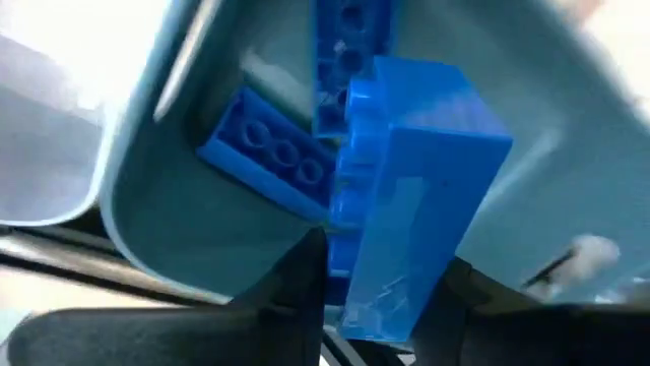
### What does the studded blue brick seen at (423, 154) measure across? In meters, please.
The studded blue brick seen at (423, 154): about 0.028 meters.

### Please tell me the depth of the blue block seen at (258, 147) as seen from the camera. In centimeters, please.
Approximately 14.3 centimeters.

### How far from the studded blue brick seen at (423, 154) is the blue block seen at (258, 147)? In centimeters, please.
It comes to 9.8 centimeters.

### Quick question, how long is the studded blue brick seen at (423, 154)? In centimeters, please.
7.2 centimeters end to end.

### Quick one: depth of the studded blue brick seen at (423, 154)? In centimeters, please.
5.7 centimeters from the camera.

